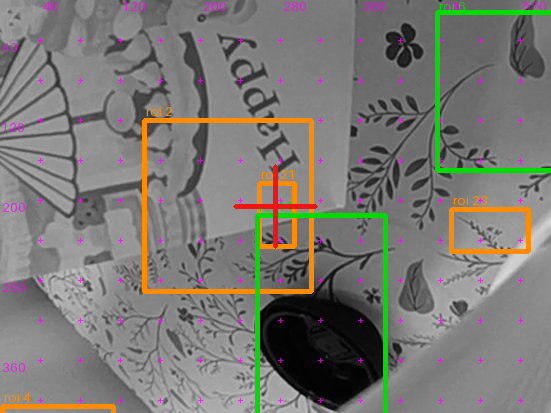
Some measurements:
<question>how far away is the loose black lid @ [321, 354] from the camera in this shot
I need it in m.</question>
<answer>0.284 metres.</answer>
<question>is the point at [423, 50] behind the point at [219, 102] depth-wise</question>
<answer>Yes.</answer>
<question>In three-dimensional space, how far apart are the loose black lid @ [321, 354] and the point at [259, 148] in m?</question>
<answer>0.204 metres.</answer>
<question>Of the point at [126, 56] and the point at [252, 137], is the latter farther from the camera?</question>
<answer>Yes.</answer>
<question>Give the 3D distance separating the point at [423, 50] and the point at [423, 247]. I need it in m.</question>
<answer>0.092 metres.</answer>
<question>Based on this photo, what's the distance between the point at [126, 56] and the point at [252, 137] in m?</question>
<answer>0.037 metres.</answer>
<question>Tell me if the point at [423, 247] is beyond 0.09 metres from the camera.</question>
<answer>Yes.</answer>
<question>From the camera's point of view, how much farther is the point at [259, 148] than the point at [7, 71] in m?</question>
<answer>0.033 metres.</answer>
